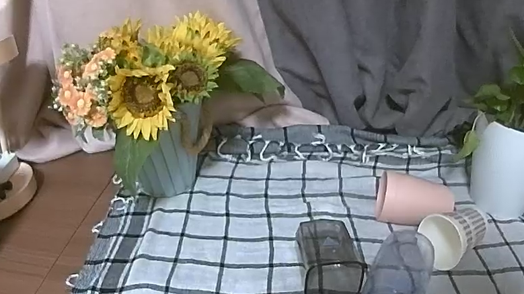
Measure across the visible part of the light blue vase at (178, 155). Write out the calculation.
Physical size: about 14.7 cm
Edges: (155, 196), (201, 115)
Size in the image = sqrt((201 - 155)^2 + (196 - 115)^2) = 93 px
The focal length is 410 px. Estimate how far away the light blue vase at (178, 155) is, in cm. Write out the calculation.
Depth = focal length * physical size / size in the image = 410 * 14.7 / 93 = 64.8 cm
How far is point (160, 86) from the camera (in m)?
0.47
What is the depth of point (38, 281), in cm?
50.5
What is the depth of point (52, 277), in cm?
51.1
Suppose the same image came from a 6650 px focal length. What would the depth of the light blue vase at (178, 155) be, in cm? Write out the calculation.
Depth = focal length * physical size / size in the image = 6650 * 14.7 / 93 = 1051.1 cm
